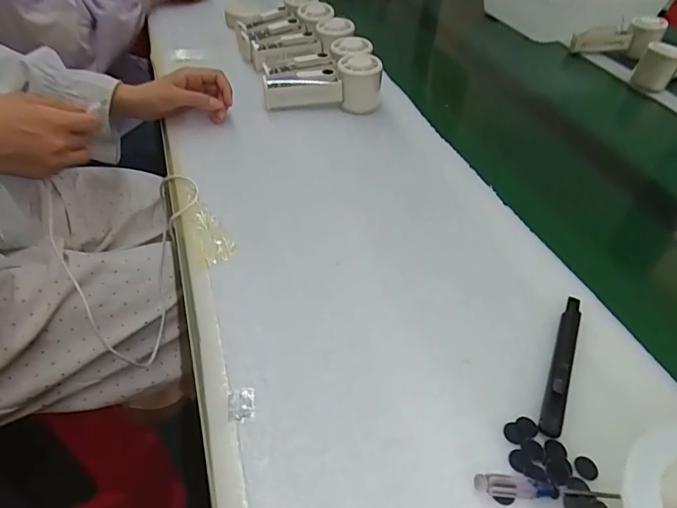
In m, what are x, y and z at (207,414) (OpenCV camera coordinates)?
(-0.088, 0.108, 0.312)

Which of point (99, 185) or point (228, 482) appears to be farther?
point (99, 185)

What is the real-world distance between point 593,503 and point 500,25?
1025 millimetres

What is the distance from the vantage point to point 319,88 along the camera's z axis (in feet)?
1.974

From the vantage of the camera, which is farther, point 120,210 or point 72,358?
point 120,210

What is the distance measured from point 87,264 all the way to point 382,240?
0.380 metres

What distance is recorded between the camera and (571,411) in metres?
0.330

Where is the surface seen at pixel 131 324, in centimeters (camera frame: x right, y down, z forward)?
(-24.3, 8.3, 54.7)

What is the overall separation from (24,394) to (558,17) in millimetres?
1150

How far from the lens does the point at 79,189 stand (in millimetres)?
646

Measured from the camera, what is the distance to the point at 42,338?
0.510m

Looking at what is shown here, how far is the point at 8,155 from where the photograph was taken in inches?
14.93

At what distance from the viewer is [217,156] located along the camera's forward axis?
60.5cm

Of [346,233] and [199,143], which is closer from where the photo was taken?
[199,143]

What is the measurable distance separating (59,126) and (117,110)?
0.181 meters

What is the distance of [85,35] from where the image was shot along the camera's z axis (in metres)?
0.671

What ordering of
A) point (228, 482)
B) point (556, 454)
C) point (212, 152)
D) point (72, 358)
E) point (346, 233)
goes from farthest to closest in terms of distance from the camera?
point (346, 233) > point (212, 152) > point (72, 358) > point (556, 454) > point (228, 482)

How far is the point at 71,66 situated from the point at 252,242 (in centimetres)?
33.0

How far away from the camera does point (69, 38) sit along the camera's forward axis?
653 millimetres

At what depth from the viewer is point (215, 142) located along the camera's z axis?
0.602 m

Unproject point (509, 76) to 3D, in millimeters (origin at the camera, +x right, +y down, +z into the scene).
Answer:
(368, -384, 1005)

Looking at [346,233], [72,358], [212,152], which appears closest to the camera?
[72,358]

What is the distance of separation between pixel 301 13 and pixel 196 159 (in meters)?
0.323
